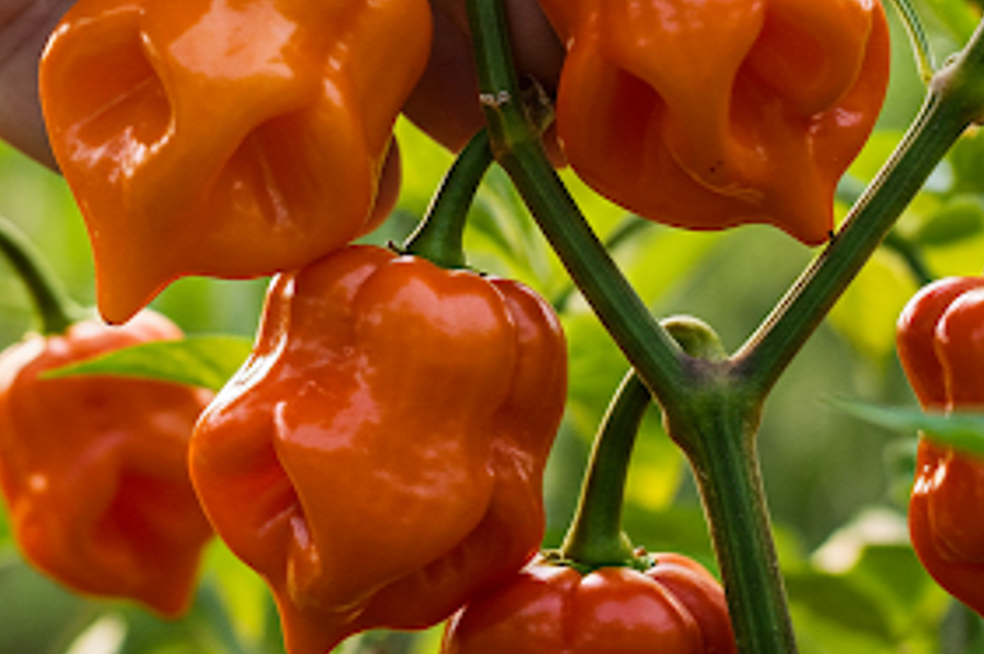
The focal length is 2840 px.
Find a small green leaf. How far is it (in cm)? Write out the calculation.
Position in the image: (169, 361)
Edge pixels: (43, 372), (250, 351)
Size in the image = √((250 - 43)² + (372 - 351)²) = 208 px
True size ≈ 2.4 cm
Distance from the camera = focal length · true size / size in the image = 2840 · 2.4 / 208 = 32.8 cm
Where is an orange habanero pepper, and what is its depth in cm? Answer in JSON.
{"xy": [232, 82], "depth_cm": 29.8}
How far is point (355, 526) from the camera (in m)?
0.291
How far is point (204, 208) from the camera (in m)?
0.303
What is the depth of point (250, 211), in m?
0.305
